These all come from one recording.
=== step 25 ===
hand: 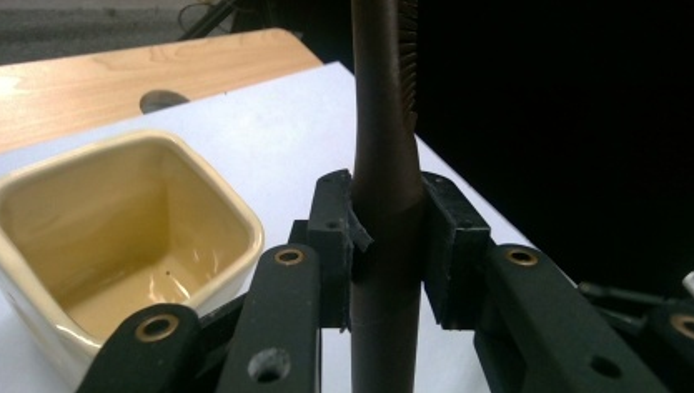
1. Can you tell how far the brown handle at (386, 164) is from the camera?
roughly 9 cm
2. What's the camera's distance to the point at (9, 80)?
roughly 29 cm
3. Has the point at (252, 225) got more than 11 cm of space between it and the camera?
yes
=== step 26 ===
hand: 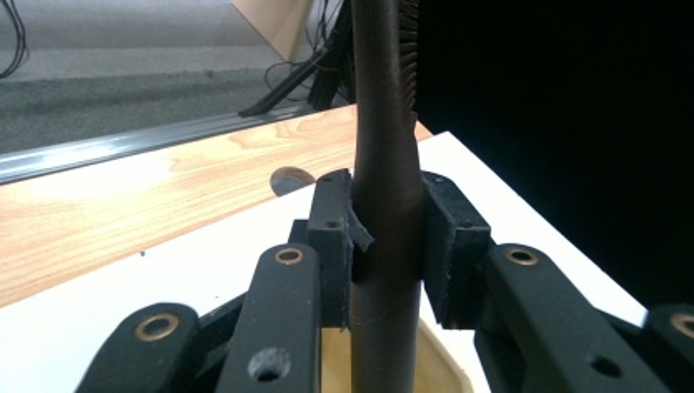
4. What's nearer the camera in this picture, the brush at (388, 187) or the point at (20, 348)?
the brush at (388, 187)
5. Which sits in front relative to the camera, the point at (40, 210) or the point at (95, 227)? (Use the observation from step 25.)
the point at (40, 210)
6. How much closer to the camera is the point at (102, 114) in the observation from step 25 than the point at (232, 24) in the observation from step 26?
149 cm
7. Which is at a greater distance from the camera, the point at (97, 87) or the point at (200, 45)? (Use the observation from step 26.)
the point at (200, 45)
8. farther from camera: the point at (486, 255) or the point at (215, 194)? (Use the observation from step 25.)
the point at (215, 194)
